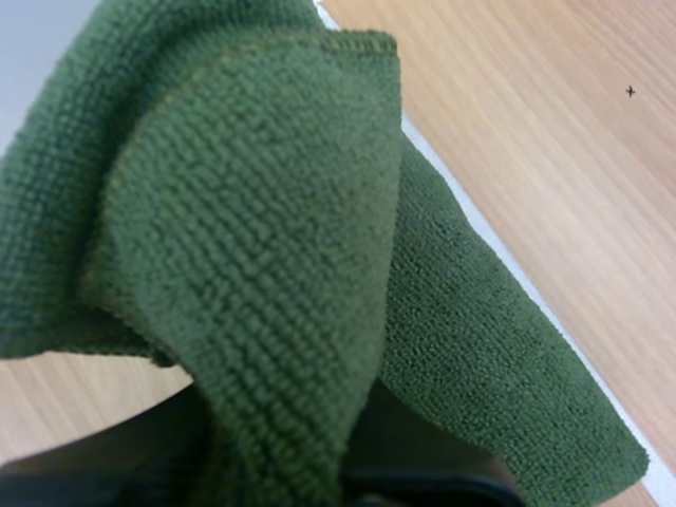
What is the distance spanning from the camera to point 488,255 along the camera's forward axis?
0.537 feet

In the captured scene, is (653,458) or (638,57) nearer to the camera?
(653,458)

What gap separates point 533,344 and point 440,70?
0.124 metres

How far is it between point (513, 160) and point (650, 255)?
0.227 ft

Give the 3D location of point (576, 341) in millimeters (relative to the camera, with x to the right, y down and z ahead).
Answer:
(93, 36, 164)

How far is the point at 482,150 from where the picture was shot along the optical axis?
177 mm

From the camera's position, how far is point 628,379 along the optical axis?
0.530 ft

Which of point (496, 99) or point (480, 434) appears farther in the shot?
point (496, 99)

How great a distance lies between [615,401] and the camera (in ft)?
0.526

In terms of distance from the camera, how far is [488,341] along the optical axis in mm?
153

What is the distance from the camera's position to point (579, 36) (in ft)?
0.622

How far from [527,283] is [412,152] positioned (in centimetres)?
7.1

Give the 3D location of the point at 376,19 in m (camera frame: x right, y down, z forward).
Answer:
(0.014, -0.106, 0.187)

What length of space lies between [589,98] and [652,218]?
0.059m

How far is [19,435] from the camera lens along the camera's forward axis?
15.0 centimetres

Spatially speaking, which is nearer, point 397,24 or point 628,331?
point 628,331

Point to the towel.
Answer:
(254, 243)

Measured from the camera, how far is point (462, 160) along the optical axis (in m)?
0.176
